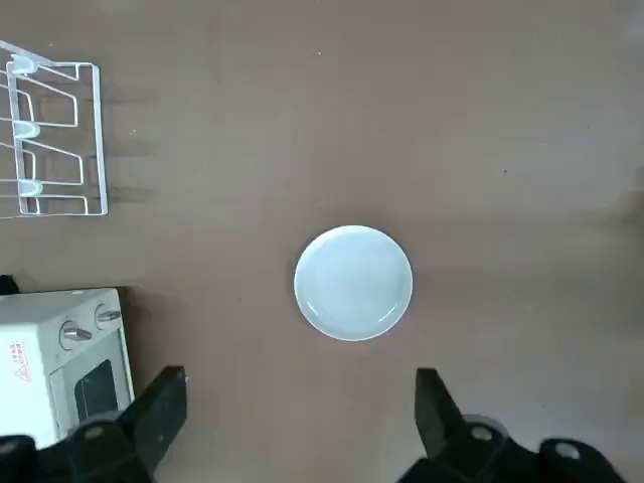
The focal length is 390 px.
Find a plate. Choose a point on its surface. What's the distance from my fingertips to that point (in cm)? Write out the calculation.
Where the fingertips would meet: pixel (303, 373), depth ~ 15.6 cm
Plate: pixel (352, 284), depth ~ 62.1 cm
Forward = object depth - fingertip depth = 62.1 - 15.6 = 46.5 cm
Right of the fingertips ~ 5.4 cm
Down from the fingertips ~ 0.8 cm
Distance = sqrt(forward**2 + right**2 + down**2) = sqrt(46.5**2 + 5.4**2 + 0.8**2) = 46.8 cm
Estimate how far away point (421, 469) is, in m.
0.08
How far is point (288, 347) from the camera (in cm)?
64.7
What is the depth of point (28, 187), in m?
0.50
